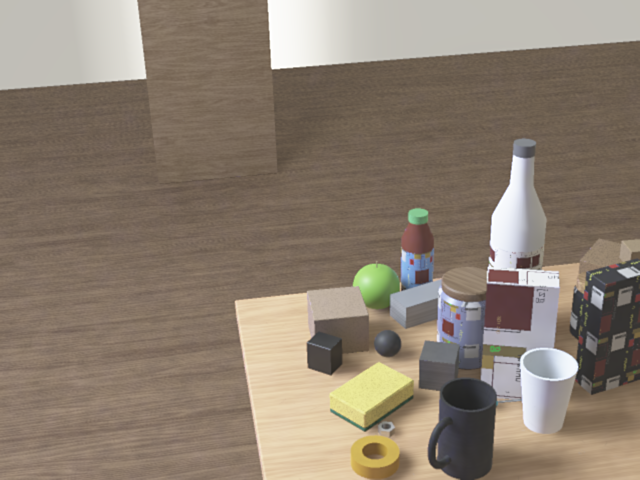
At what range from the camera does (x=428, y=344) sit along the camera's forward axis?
130.7cm

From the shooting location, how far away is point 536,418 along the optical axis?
119.5 cm

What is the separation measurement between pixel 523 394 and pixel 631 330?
0.589 ft

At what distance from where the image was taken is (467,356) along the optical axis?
131.6cm

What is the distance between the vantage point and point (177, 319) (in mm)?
3211

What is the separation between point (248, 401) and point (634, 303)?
1.73 m

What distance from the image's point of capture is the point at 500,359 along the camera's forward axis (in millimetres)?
1243

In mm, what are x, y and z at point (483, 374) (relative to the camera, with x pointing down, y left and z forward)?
(180, -219, 1259)

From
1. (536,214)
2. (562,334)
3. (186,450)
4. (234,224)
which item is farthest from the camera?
(234,224)

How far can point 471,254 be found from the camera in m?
3.56

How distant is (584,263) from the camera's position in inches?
59.72

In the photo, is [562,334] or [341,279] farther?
[341,279]

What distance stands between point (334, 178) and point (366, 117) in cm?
80.8

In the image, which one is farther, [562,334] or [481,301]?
[562,334]

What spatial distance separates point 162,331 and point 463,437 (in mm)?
2160

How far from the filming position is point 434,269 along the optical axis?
3468mm

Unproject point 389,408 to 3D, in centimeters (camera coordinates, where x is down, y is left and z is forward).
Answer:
(22.3, -9.2, 124.1)

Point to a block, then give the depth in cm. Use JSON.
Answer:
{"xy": [324, 353], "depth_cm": 131.8}
